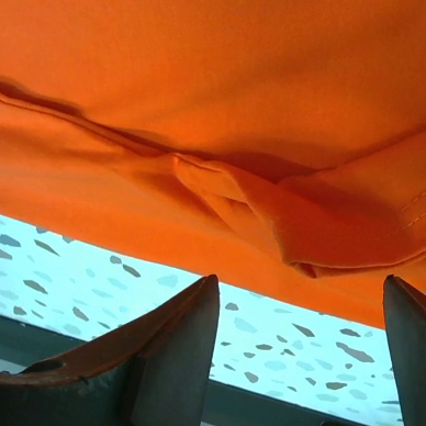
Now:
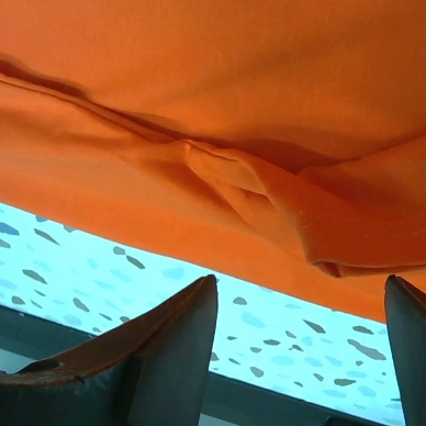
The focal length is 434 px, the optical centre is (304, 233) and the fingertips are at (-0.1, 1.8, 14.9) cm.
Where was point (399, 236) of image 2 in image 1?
[371, 239]
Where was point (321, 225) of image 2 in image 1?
[297, 229]
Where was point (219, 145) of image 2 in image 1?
[204, 158]
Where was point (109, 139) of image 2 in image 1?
[102, 154]
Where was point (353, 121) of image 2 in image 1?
[330, 132]
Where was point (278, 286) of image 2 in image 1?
[266, 290]
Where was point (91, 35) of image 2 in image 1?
[85, 58]
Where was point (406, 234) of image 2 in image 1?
[378, 237]
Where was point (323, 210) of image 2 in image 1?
[299, 215]
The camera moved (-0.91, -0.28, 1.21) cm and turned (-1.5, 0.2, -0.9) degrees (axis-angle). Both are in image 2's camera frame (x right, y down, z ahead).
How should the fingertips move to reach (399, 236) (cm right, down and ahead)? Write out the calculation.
Same point in image 1: (371, 239)
Lens distortion: small
With the camera's turn undone = (371, 239) rotated by (1.5, -0.2, 0.9) degrees = (369, 229)
Disparity in x = 369 - 399 = -30 px
Pixels from centre = 369 - 304 = 65 px
Depth = (focal length × move right - pixels from centre × move ahead) / disparity = (434 × (-0.91) - 65 × 1.21) / (-30) = (-394.94 - 78.65) / (-30) = -473.59 / (-30) = 15.8 cm
Right of the camera = (x - centre x) × depth / focal length = (399 - 304) × 15.8 / 434 = 3.5 cm
Down from the camera = (y - centre y) × depth / focal length = (236 - 233) × 15.8 / 434 = 0.1 cm
Offset = (right, down, depth) - fingertips = (3.5, 0.1, 15.8) - (-0.1, 1.8, 14.9) = (3.6, -1.7, 0.9) cm
Is that point where the fingertips would close? no
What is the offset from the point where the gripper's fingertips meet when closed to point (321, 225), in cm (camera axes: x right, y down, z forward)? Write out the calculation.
Same point in image 1: (297, 229)
Lens distortion: small
With the camera's turn undone = (297, 229) rotated by (1.5, -0.2, 0.9) degrees = (296, 218)
Disparity in x = 296 - 321 = -25 px
Pixels from centre = 296 - 304 = -8 px
Depth = (focal length × move right - pixels from centre × move ahead) / disparity = (434 × (-0.91) - (-8) × 1.21) / (-25) = (-394.94 - (-9.68)) / (-25) = -385.26 / (-25) = 15.4 cm
Right of the camera = (x - centre x) × depth / focal length = (321 - 304) × 15.4 / 434 = 0.6 cm
Down from the camera = (y - centre y) × depth / focal length = (225 - 233) × 15.4 / 434 = -0.3 cm
Offset = (right, down, depth) - fingertips = (0.6, -0.3, 15.4) - (-0.1, 1.8, 14.9) = (0.7, -2.1, 0.5) cm
Is that point where the fingertips would close? no
